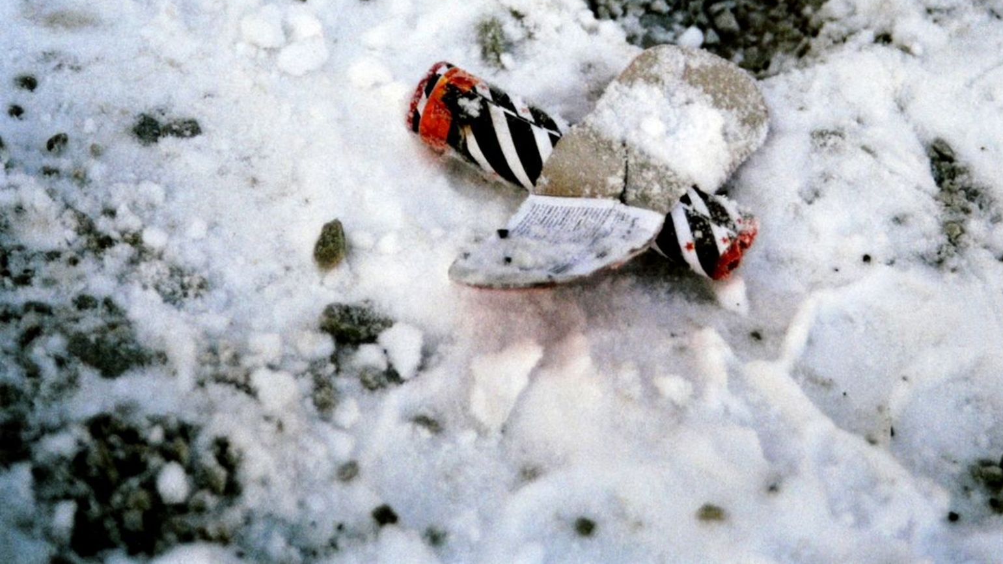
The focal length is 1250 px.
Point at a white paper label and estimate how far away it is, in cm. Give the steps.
Position in the image: (558, 242)
Endpoints: (450, 272), (662, 217)
Apparent size = √((662 - 450)² + (272 - 217)²) = 219 px
Physical size ≈ 8.5 cm
Depth = focal length × physical size / apparent size = 1250 × 8.5 / 219 = 48.5 cm
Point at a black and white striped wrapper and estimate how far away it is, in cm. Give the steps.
Position in the image: (530, 147)
Endpoints: (415, 92), (742, 252)
Apparent size = √((742 - 415)² + (252 - 92)²) = 364 px
Physical size ≈ 14.8 cm
Depth = focal length × physical size / apparent size = 1250 × 14.8 / 364 = 50.8 cm
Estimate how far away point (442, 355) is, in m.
0.471
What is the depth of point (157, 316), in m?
0.460
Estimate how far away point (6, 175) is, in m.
0.478
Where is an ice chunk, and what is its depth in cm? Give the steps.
Position in the image: (501, 382)
Endpoints: (478, 421), (528, 341)
Apparent size = √((528 - 478)² + (421 - 341)²) = 94 px
Physical size ≈ 3.5 cm
Depth = focal length × physical size / apparent size = 1250 × 3.5 / 94 = 46.5 cm
